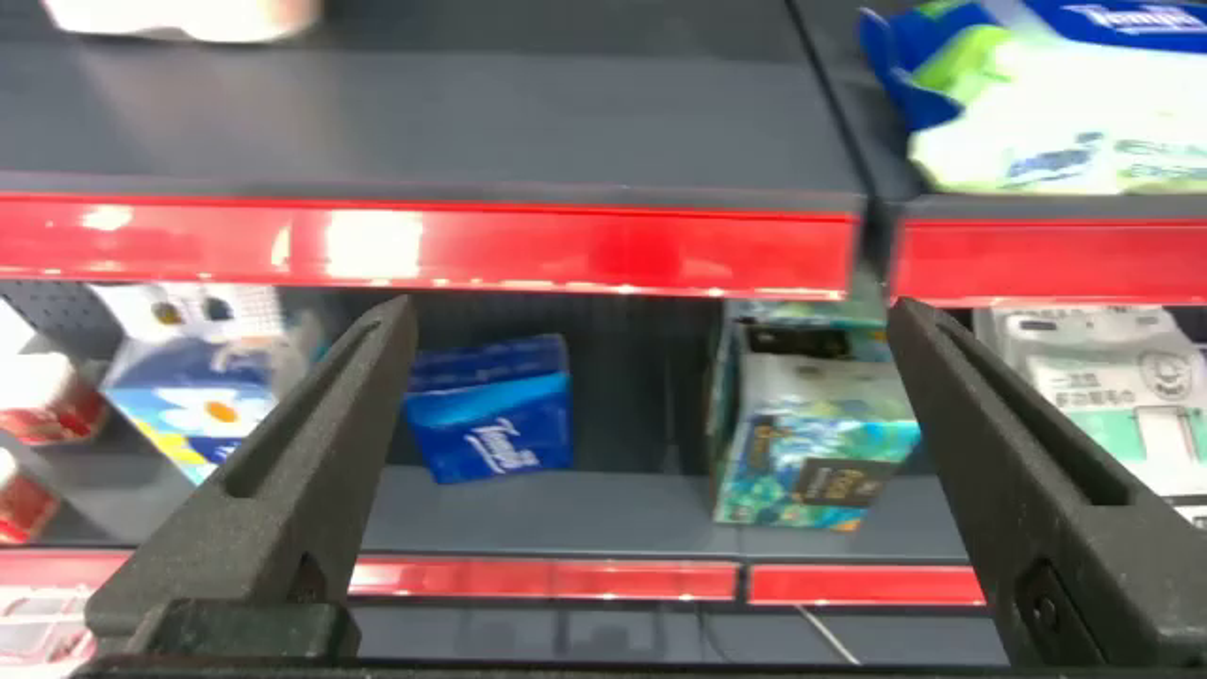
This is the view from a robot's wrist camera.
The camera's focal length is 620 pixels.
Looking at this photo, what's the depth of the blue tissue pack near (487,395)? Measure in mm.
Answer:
548 mm.
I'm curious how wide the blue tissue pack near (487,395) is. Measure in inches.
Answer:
6 in.
